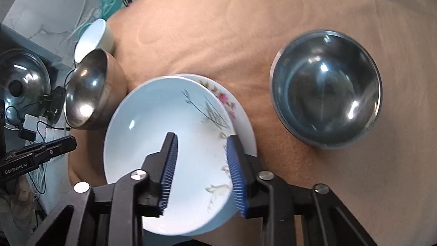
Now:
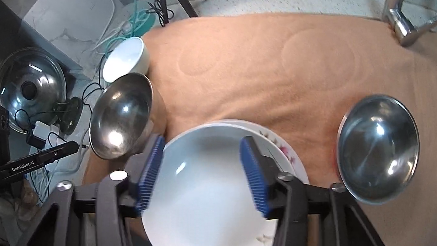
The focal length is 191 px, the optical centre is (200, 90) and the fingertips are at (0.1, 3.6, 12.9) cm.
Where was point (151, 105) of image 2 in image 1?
[107, 72]
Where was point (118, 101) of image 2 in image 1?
[86, 78]
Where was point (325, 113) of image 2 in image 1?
[269, 59]
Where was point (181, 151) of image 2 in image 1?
[132, 108]
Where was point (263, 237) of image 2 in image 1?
[211, 187]
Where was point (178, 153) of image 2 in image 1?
[130, 110]
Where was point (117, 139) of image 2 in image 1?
[88, 111]
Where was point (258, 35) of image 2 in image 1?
out of view
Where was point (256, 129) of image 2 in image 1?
[196, 79]
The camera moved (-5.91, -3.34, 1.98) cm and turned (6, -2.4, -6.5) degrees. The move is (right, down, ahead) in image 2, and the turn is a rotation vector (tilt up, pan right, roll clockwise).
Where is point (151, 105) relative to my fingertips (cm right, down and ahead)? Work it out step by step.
Match in image 1: (107, 72)
Lens distortion: too large to triangulate
Depth: about 24.0 cm
Right of the camera = (x - centre x) * depth / focal length = (151 - 200) * 24.0 / 191 = -6.2 cm
Down from the camera = (y - centre y) * depth / focal length = (105 - 90) * 24.0 / 191 = 1.9 cm
From the fingertips = (right, down, depth) - fingertips = (-6.2, 1.9, 24.0) - (0.1, 3.6, 12.9) = (-6.3, -1.7, 11.1) cm
If I closed now, would that point be between the fingertips? no
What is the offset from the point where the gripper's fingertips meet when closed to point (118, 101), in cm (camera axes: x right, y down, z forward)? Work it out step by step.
Match in image 1: (86, 78)
Lens distortion: too large to triangulate
Depth: about 30.7 cm
Right of the camera: about -14.1 cm
Down from the camera: about 1.9 cm
From the fingertips = (right, down, depth) - fingertips = (-14.1, 1.9, 30.7) - (0.1, 3.6, 12.9) = (-14.2, -1.7, 17.8) cm
If I closed now, would that point be between the fingertips? no
